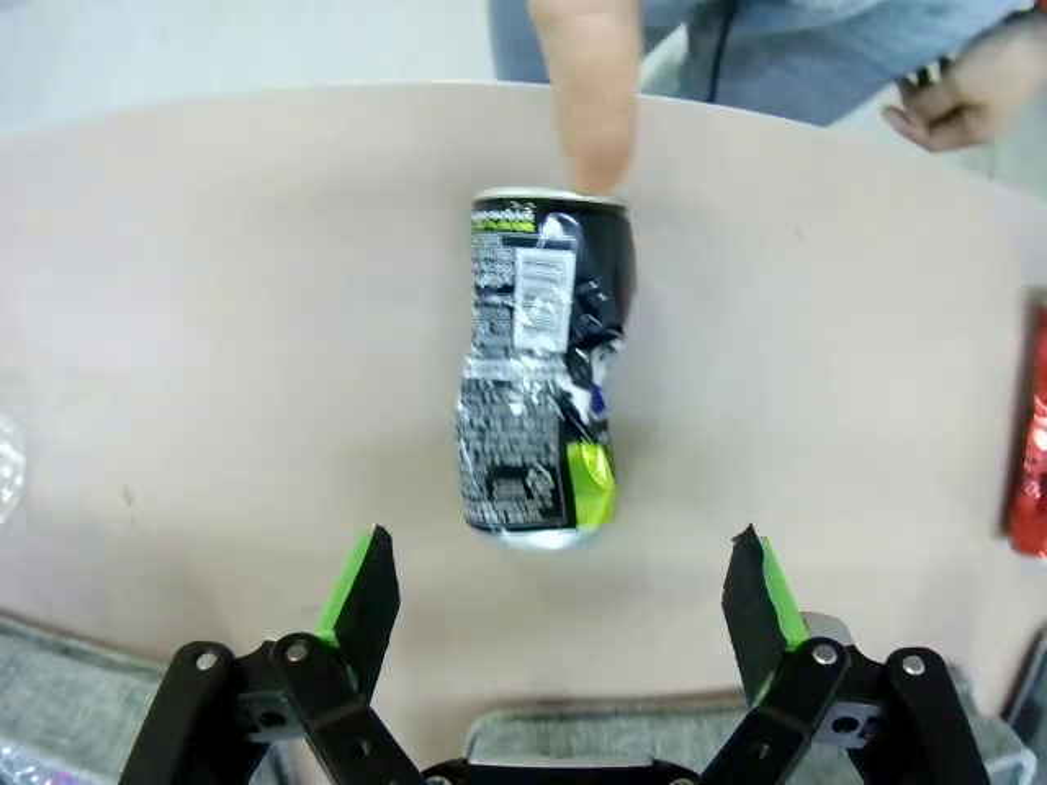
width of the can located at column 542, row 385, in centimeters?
4.3 centimeters

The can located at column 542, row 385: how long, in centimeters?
10.3 centimeters

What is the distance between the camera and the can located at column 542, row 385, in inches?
7.0 inches

